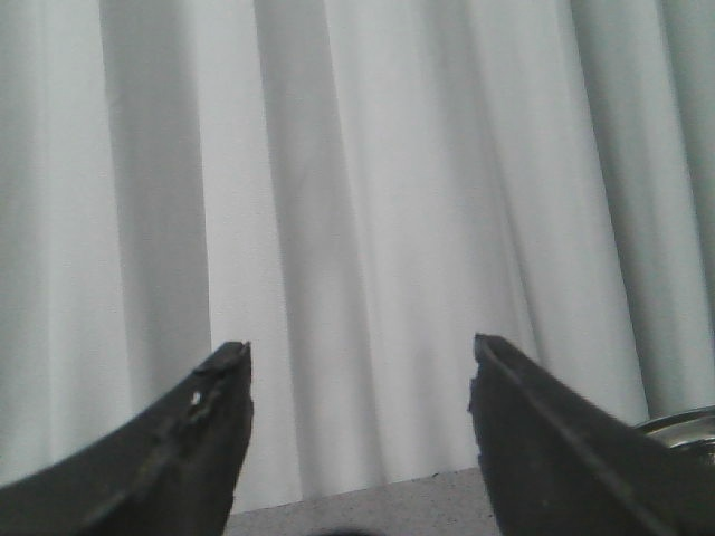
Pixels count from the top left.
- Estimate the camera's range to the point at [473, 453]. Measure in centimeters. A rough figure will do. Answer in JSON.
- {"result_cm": 63}
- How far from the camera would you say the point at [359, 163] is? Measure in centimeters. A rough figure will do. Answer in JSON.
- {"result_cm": 63}
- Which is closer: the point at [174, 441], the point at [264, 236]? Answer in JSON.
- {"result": "point at [174, 441]"}
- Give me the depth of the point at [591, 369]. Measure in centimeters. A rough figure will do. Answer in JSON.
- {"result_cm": 63}
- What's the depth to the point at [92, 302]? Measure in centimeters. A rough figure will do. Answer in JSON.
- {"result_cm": 60}
